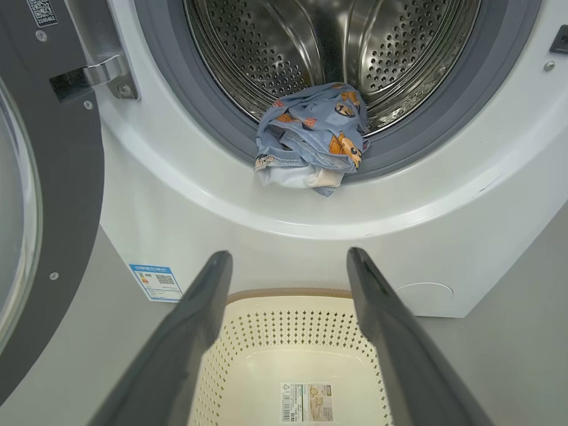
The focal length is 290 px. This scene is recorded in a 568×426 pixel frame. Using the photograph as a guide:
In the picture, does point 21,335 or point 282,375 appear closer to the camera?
point 21,335

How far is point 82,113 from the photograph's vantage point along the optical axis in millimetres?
228

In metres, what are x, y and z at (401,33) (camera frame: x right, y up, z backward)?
(0.217, 0.333, -0.512)

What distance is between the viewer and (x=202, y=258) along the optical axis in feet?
1.375

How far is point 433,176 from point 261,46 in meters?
0.426

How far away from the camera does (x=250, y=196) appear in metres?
0.353

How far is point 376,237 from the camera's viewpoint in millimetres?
360

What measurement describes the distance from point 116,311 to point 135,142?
357 millimetres

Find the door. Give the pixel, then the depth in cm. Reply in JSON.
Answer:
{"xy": [68, 178], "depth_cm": 23.0}

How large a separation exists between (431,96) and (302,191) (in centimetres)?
17.2

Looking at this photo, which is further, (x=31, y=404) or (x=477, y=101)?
(x=31, y=404)

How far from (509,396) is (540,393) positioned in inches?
2.05

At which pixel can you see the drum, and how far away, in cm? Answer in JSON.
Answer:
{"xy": [335, 41], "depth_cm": 52.7}

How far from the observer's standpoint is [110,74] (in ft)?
0.800

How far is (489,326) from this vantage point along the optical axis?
0.485 m

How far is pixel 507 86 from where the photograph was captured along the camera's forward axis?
0.241 meters

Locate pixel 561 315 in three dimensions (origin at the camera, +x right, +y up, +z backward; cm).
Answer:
(50.8, -18.9, -49.1)

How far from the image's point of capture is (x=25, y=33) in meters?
0.176

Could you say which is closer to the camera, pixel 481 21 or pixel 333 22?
pixel 481 21
